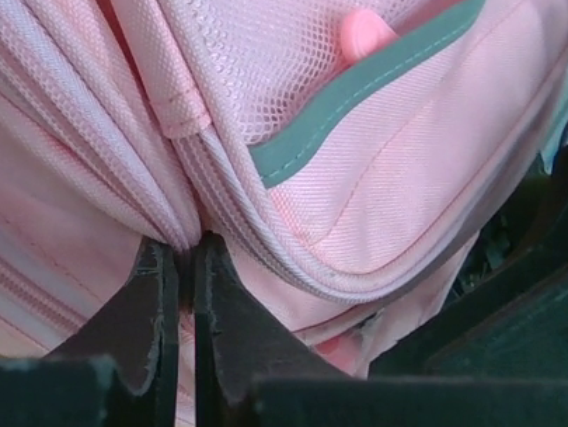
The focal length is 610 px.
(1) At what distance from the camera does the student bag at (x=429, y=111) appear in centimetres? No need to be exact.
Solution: about 17 centimeters
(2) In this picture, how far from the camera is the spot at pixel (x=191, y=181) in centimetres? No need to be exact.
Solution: about 12 centimeters
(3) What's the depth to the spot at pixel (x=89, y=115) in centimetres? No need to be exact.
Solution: about 10 centimeters
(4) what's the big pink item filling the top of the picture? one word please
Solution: backpack
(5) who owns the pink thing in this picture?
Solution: i can't tell who owns it from the photo.
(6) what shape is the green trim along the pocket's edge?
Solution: a long, curved strip
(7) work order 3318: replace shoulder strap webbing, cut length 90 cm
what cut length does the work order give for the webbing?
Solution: 90 cm
